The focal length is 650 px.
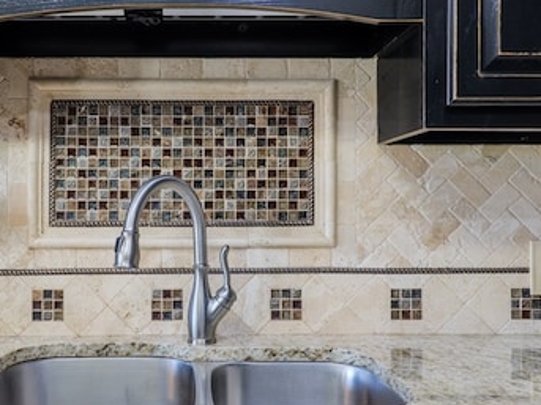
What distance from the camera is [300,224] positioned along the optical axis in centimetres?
146

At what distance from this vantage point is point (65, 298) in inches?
54.4

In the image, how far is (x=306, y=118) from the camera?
4.79 ft

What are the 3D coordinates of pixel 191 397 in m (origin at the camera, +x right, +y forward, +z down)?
(-0.16, 1.31, 0.39)

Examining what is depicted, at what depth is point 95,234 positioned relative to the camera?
1387mm

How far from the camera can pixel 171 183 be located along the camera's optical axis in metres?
1.28

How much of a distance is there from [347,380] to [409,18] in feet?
2.28

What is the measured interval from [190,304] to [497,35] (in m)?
0.76

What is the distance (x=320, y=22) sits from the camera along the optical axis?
134 cm

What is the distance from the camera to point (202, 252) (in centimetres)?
131

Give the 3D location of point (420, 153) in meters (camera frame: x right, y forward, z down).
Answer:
(0.33, 1.50, -0.11)

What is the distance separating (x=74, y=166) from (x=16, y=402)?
50 cm

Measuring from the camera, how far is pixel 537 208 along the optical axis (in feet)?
5.03

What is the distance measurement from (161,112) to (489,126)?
658mm

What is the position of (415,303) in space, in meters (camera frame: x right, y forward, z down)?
(0.32, 1.49, 0.22)

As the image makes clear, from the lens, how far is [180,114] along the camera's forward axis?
1.42m

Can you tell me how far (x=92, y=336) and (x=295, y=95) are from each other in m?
0.69

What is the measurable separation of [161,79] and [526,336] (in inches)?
38.3
